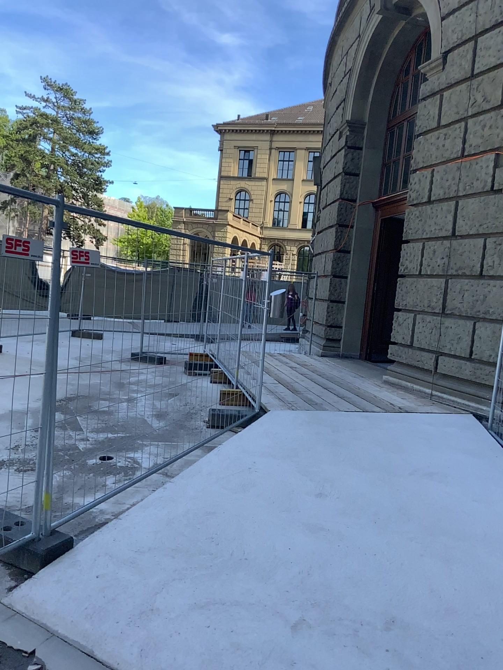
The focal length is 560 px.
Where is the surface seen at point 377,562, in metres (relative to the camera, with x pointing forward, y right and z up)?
(3.09, 0.70, -1.30)

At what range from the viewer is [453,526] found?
3578 millimetres

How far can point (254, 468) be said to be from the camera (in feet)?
14.3

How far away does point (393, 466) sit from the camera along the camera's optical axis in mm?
4559

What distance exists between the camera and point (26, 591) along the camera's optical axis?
2.64 m

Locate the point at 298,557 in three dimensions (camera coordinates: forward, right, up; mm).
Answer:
(3096, 268, -1279)

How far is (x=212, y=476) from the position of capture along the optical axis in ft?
13.6

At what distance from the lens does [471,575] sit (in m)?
3.03

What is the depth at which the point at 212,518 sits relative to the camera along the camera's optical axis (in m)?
3.47

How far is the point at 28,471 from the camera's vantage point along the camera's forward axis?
420 centimetres

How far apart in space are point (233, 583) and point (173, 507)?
0.87m

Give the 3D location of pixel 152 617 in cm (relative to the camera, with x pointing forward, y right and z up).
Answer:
(254, -45, -132)

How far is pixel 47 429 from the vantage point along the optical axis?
3.01 meters

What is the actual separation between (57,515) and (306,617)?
174 centimetres
